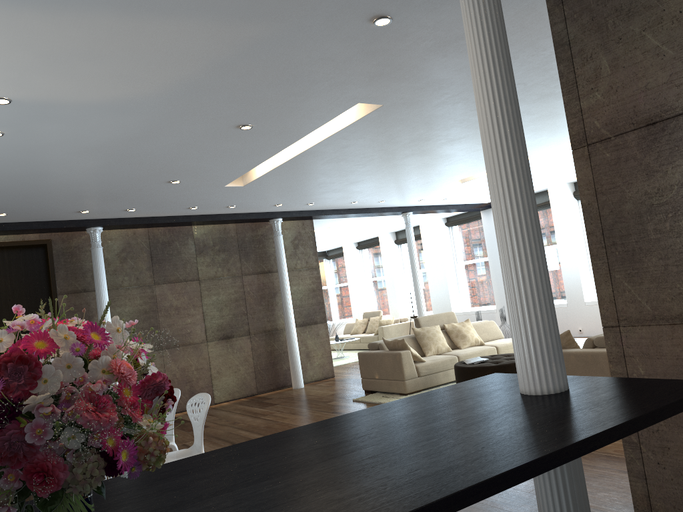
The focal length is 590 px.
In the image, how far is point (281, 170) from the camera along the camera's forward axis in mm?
7038

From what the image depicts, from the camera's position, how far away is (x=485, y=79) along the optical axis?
225 centimetres

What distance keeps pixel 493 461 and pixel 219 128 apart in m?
4.27

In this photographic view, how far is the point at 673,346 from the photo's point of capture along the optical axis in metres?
2.97

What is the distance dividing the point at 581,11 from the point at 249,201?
6.15 metres

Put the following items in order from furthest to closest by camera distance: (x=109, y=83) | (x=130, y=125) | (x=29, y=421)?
1. (x=130, y=125)
2. (x=109, y=83)
3. (x=29, y=421)

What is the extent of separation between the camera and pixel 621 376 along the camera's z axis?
3.22 m

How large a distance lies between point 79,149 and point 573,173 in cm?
833

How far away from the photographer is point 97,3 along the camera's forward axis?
2927 mm

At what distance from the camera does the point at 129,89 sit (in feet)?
13.2

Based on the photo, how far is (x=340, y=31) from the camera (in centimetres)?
360

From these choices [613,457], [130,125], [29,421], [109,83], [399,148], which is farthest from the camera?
[399,148]

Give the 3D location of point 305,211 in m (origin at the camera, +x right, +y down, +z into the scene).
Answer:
(-0.63, -0.77, 10.31)

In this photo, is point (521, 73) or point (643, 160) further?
point (521, 73)

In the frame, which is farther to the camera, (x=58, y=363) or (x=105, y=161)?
(x=105, y=161)

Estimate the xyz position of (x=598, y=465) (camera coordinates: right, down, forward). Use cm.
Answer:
(177, 144, 408)

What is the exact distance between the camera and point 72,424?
1253 mm

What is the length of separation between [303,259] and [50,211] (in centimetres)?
442

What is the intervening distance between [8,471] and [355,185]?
7.66 meters

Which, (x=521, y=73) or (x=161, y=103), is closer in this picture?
(x=161, y=103)

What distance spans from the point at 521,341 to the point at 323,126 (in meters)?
4.21

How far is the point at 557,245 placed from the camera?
460 inches

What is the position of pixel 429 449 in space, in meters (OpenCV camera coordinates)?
(0.24, 0.54, 1.64)
